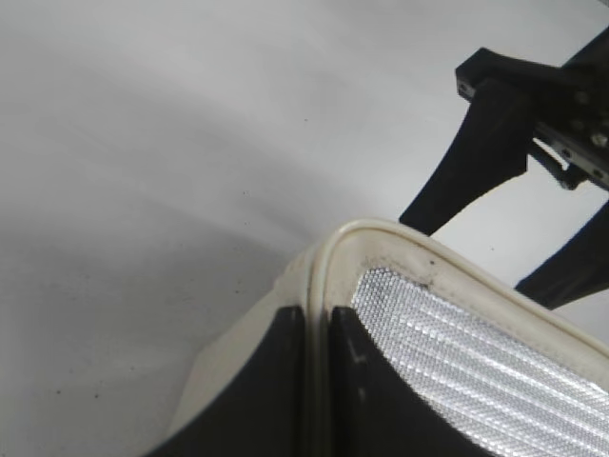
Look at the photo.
**Question:** Identify the one closer to the camera: the surface at (x=123, y=82) or the surface at (x=398, y=437). Answer in JSON.
**Answer:** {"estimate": "surface at (x=398, y=437)"}

**Question:** Identify the one closer to the camera: the surface at (x=164, y=231) or the surface at (x=249, y=394). Answer in JSON.
**Answer:** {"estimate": "surface at (x=249, y=394)"}

**Question:** Identify the one closer to the camera: the surface at (x=327, y=120) or the surface at (x=42, y=68). Answer in JSON.
**Answer:** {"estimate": "surface at (x=42, y=68)"}

**Question:** Checking: how far is the surface at (x=52, y=48) from my camera right now? I need it in metres. Answer in JSON.
**Answer:** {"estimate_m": 0.309}

